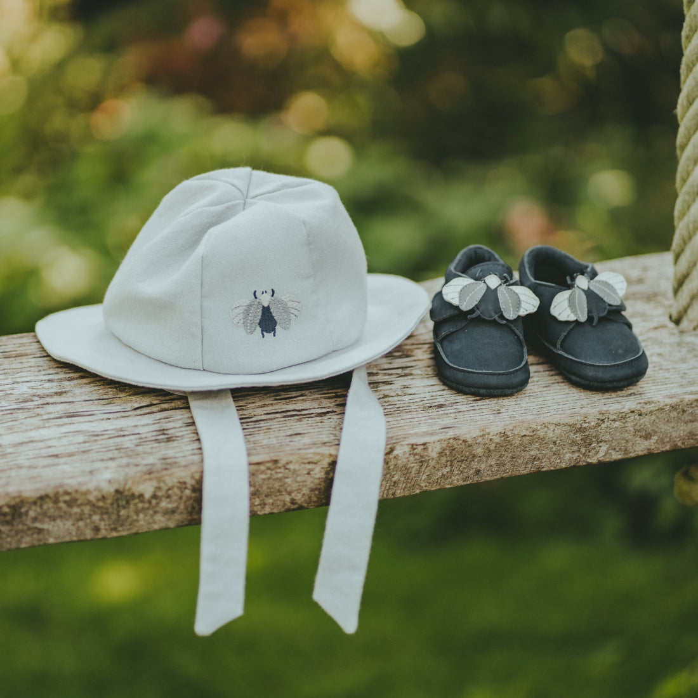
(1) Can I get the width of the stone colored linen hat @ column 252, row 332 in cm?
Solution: Approximately 24.1 cm.
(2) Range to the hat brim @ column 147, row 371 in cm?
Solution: 63.9 cm from the camera.
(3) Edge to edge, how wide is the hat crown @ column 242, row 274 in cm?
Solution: Best guess: 16.9 cm.
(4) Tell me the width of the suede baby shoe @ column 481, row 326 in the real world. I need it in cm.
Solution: It's about 7.2 cm across.
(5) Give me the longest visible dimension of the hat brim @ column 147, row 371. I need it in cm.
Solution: 24.6 cm end to end.
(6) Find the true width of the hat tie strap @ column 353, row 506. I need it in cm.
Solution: 2.8 cm or so.
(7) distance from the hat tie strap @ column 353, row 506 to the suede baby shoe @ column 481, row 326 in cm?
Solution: Somewhere around 16.2 cm.
